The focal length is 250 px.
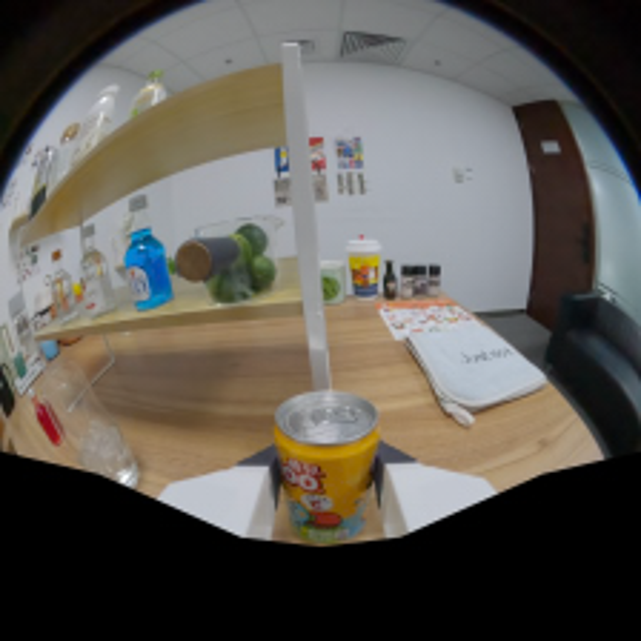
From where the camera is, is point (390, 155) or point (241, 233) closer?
point (241, 233)

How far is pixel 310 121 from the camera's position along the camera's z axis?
150.0 centimetres

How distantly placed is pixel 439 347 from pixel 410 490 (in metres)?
0.314

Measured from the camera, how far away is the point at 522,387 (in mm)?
235

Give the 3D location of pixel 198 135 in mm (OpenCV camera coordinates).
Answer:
(-120, -184, 170)

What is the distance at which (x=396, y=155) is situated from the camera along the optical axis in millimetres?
1618

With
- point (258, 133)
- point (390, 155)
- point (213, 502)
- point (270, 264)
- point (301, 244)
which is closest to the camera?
point (213, 502)

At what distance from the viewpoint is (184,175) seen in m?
1.628

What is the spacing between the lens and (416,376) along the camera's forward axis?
32.3 cm

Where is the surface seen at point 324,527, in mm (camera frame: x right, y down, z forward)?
(2, 110, 99)

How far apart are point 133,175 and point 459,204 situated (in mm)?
2287

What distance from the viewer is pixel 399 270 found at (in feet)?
6.542

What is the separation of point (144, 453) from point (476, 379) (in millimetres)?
417

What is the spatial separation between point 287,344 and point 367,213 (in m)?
1.696

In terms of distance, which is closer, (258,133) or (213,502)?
(213,502)

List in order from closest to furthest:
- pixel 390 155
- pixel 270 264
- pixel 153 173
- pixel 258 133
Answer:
pixel 270 264 < pixel 258 133 < pixel 153 173 < pixel 390 155

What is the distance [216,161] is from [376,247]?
1843mm

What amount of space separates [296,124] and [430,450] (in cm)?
28.7

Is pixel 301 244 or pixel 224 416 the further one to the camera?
pixel 224 416

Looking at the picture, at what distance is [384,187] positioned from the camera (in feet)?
5.668

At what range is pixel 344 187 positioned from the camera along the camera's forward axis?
5.685 ft

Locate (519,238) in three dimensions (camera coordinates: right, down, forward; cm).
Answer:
(205.6, -86.4, 184.6)

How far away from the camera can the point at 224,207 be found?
176.9cm
